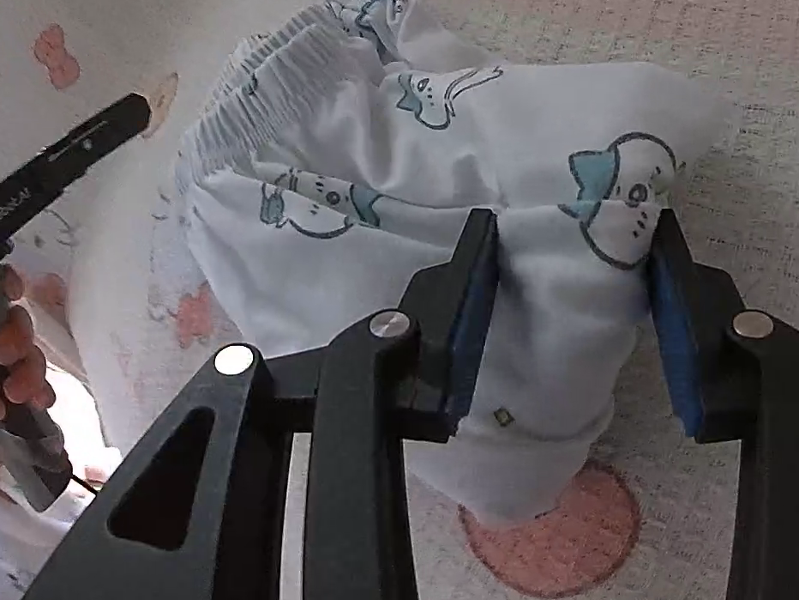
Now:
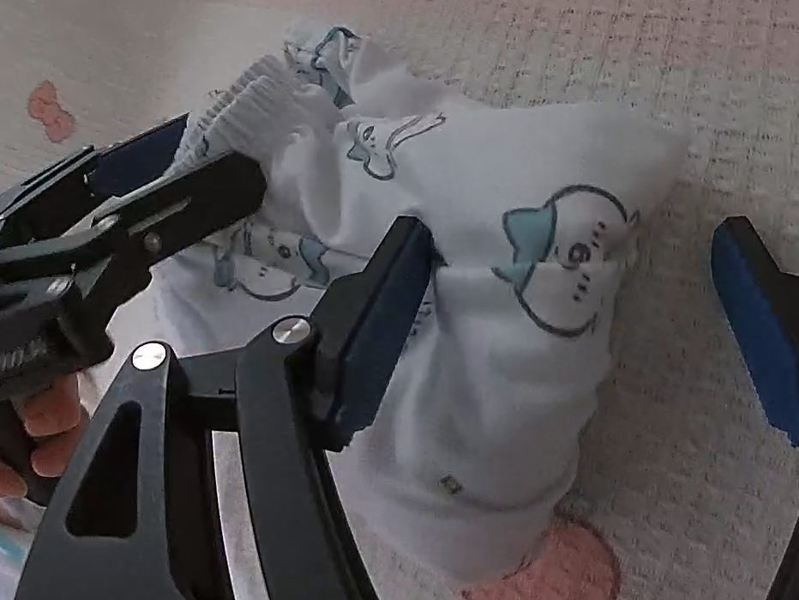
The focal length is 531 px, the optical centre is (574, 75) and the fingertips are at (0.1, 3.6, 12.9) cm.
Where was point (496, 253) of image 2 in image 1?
[559, 192]
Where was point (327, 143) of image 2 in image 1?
[373, 95]
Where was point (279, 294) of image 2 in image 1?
[331, 232]
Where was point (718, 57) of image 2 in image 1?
[751, 45]
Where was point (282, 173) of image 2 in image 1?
[334, 118]
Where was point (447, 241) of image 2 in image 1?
[508, 185]
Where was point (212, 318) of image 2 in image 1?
[248, 255]
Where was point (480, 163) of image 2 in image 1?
[542, 112]
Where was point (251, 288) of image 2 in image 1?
[301, 225]
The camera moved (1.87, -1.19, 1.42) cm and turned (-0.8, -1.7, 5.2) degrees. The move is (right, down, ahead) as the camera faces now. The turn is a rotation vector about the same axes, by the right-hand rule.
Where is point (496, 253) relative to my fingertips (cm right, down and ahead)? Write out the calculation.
In image 1: (559, 192)
Lens distortion: small
With the camera's turn undone = (559, 192) rotated by (0.8, 1.7, -5.2) degrees = (585, 184)
Parallax in x = 585 - 496 = 89 px
Pixels from centre = 585 - 574 = 11 px
Depth = (focal length * move right - pixels from centre * move ahead) / parallax = (531 * 1.87 - 11 * 1.42) / 89 = (992.97 - 15.62) / 89 = 977.35 / 89 = 11.0 cm
Right of the camera ~ -1.7 cm
Down from the camera ~ 3.9 cm
Offset = (right, down, depth) - fingertips = (-1.7, 3.9, 11.0) - (0.1, 3.6, 12.9) = (-1.8, 0.3, -1.9) cm
Between the fingers? yes
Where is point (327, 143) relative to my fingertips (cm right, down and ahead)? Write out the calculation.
In image 1: (373, 95)
Lens distortion: too large to triangulate
Estimated depth ~ 15.0 cm
Right of the camera ~ -7.6 cm
Down from the camera ~ 2.1 cm
Offset = (right, down, depth) - fingertips = (-7.6, 2.1, 15.0) - (0.1, 3.6, 12.9) = (-7.7, -1.5, 2.1) cm
Between the fingers? no
